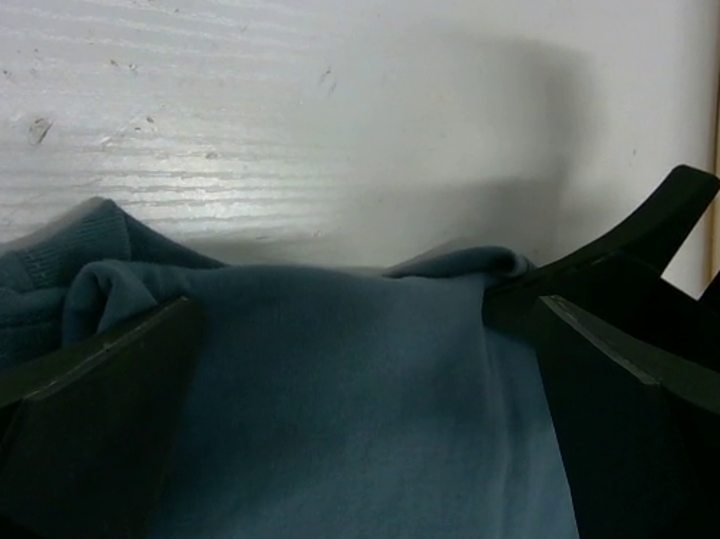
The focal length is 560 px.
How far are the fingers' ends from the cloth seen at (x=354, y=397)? The cloth seen at (x=354, y=397) is 4.1 cm away.
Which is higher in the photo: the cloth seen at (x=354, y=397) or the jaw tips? In the photo, the jaw tips appear higher than the cloth seen at (x=354, y=397).
